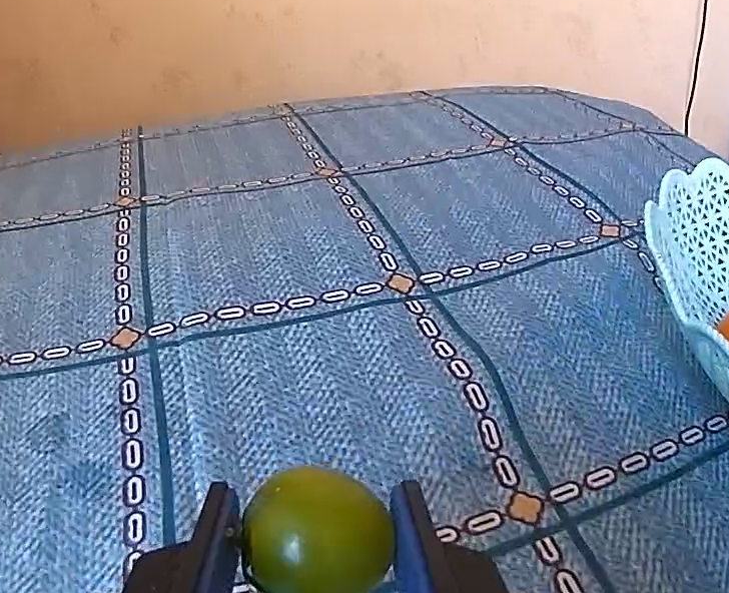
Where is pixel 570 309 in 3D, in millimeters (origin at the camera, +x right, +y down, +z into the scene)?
(91, 5, 262)

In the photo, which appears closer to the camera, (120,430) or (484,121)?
(120,430)

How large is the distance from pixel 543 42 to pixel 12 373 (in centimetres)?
116.8

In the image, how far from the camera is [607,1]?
1105 millimetres

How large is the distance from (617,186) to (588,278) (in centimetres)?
11.0

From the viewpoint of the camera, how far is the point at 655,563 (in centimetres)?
16.7

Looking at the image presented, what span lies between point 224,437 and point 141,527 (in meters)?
0.045

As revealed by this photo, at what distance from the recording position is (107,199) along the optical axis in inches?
13.72

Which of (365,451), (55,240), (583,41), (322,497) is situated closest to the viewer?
(322,497)

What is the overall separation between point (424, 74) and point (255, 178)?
0.830 m

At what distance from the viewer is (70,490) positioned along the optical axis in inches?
7.25

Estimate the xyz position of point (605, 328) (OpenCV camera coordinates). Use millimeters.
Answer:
(107, 13, 259)

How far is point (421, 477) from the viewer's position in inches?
7.72

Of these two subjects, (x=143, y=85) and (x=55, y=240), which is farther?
(x=143, y=85)

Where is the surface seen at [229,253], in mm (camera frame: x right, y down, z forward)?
(-66, -21, 296)

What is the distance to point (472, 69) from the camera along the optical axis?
1.127m

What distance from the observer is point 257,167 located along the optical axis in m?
0.390

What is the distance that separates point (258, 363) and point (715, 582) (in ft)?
0.618

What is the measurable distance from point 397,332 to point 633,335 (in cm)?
10.6

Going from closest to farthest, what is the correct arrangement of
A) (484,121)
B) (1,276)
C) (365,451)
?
(365,451)
(1,276)
(484,121)

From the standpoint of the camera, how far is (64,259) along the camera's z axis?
292 millimetres

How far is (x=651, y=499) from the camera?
18.8 cm

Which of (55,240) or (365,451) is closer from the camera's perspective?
(365,451)
